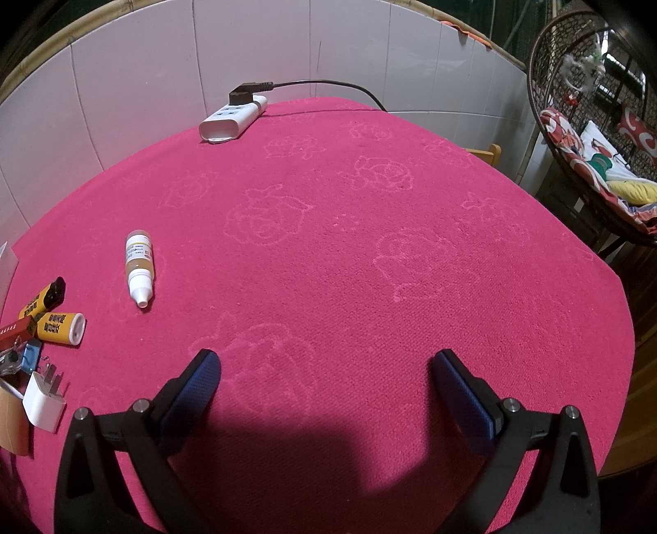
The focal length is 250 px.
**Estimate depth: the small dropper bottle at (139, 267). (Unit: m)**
The camera is 0.125 meters from the small dropper bottle at (139, 267).

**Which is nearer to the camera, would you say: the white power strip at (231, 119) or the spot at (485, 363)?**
The spot at (485, 363) is the nearer one.

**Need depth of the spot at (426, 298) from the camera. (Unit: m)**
About 0.133 meters from the camera.

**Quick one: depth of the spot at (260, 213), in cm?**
17.5 centimeters or so.

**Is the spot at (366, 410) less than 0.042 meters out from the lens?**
no

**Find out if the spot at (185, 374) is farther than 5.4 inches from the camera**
no

